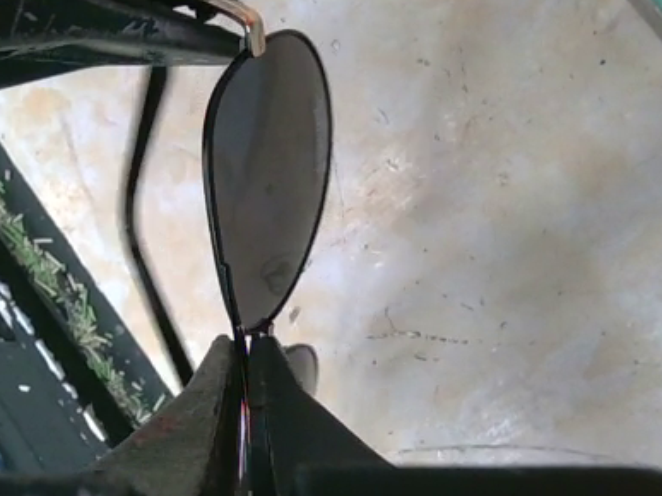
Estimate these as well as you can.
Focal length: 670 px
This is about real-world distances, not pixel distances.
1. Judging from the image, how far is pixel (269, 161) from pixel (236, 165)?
approx. 0.8cm
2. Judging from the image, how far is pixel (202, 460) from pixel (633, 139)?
approx. 15.6cm
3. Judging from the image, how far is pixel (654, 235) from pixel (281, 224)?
approx. 10.9cm
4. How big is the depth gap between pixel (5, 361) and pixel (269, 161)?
approx. 14.6cm
